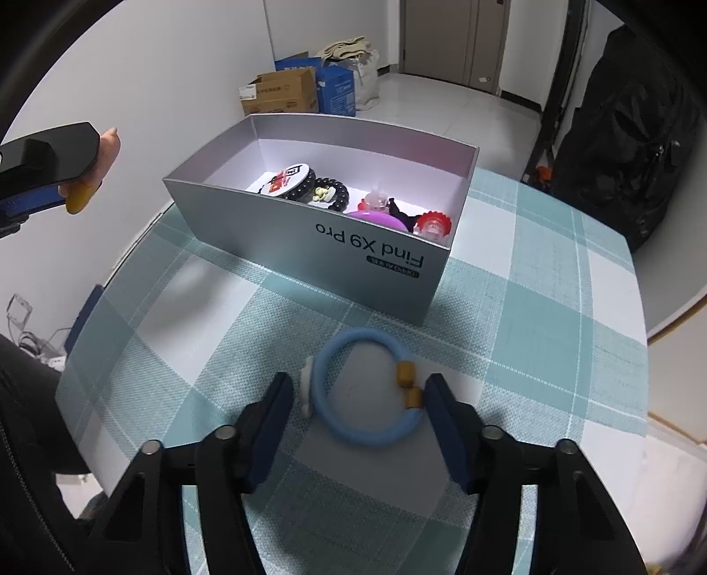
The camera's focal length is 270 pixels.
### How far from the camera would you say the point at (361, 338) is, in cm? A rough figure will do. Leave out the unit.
14

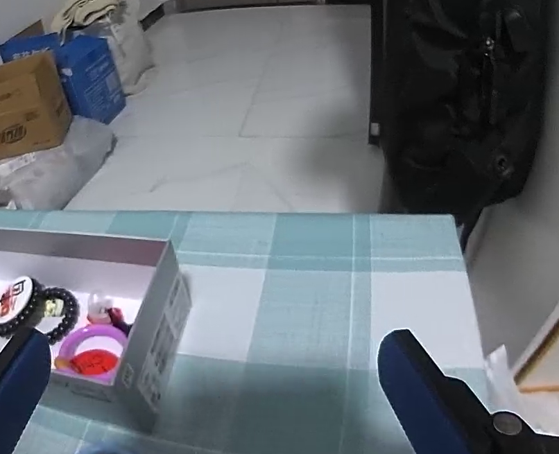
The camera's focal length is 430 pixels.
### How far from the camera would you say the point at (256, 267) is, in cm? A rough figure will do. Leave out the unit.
30

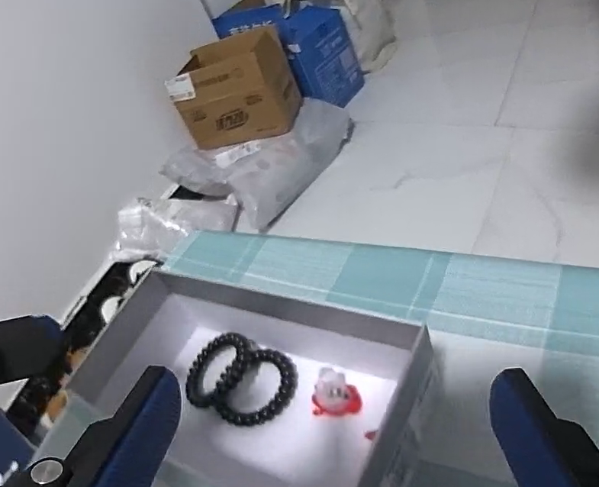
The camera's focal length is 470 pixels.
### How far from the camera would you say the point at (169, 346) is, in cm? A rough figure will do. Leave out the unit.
30

